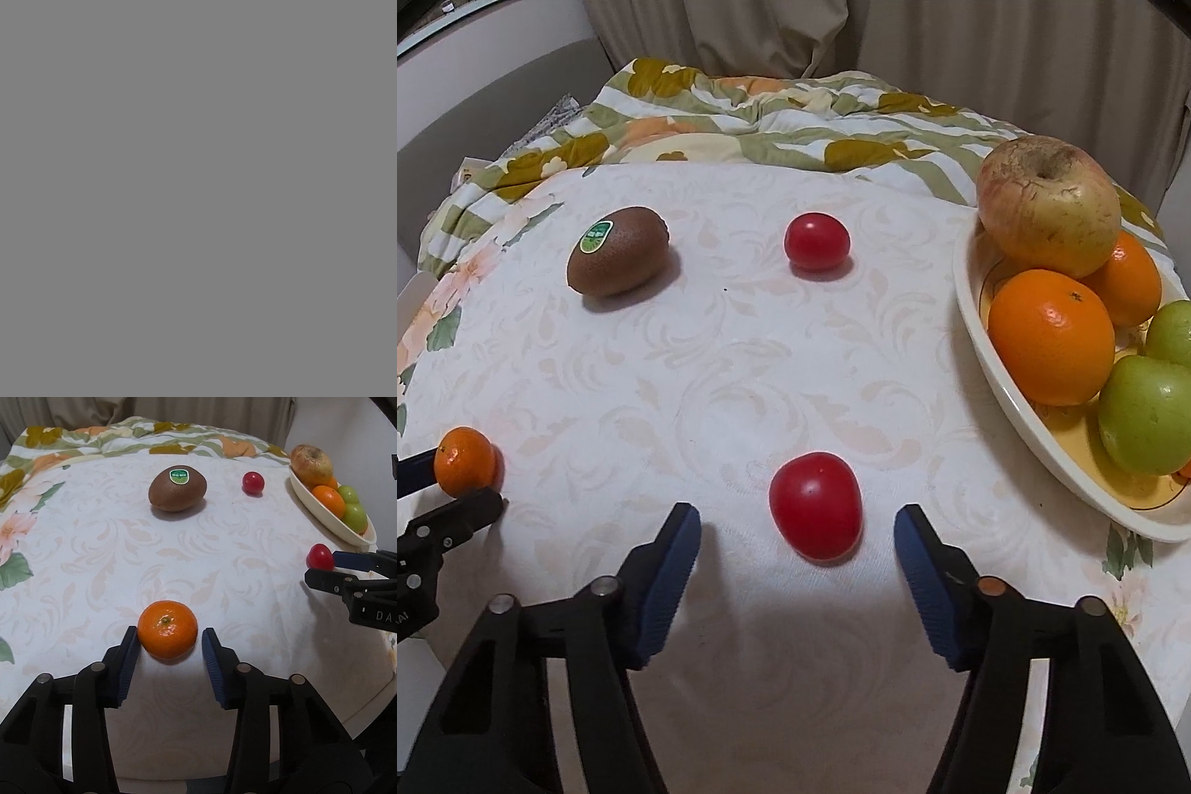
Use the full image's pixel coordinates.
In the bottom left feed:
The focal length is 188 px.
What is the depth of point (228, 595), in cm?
14.3
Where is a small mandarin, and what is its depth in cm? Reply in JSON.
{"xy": [167, 633], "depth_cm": 10.0}
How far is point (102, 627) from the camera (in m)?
0.13
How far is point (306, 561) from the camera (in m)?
0.16
